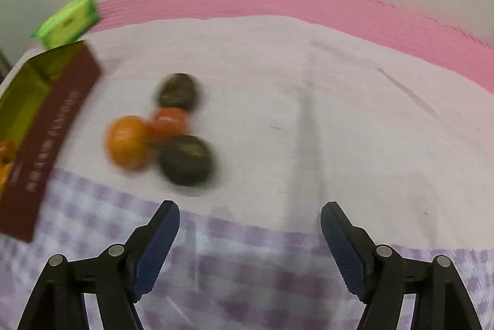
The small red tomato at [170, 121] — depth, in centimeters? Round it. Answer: 16 cm
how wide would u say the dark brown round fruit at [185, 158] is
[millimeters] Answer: 35 mm
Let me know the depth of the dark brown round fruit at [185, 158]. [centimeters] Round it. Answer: 15 cm
